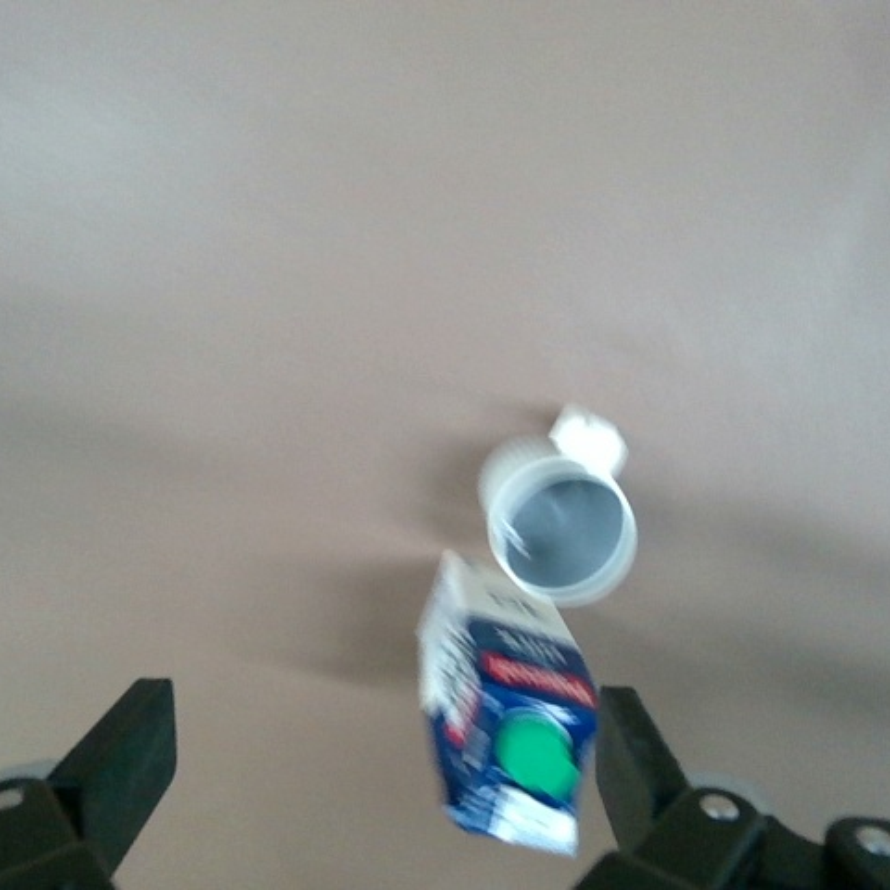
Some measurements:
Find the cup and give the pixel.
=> (559, 527)
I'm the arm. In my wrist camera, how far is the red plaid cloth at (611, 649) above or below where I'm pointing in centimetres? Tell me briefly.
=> I'd need a view that shows the red plaid cloth, and this one doesn't.
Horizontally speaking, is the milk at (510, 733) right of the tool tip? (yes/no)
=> yes
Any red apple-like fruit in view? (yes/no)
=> no
